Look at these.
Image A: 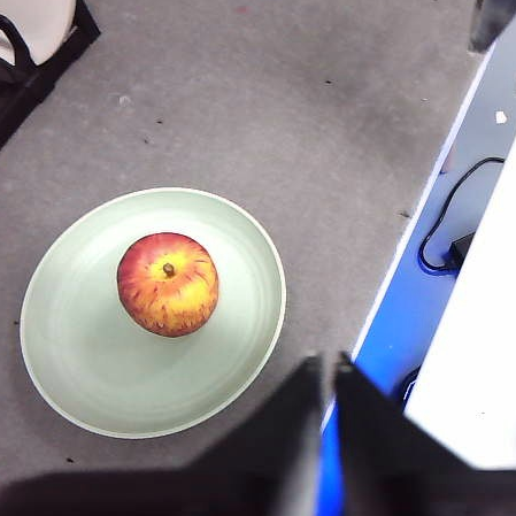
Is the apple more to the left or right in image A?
Left.
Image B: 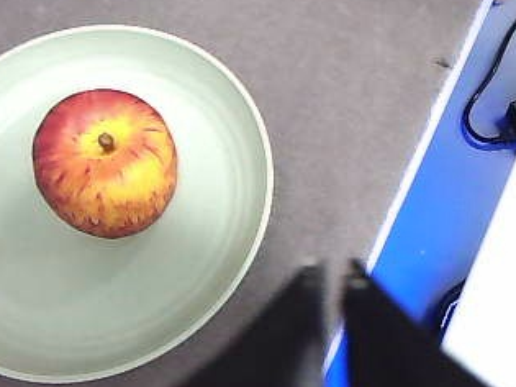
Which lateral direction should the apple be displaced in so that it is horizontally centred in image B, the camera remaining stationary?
Right.
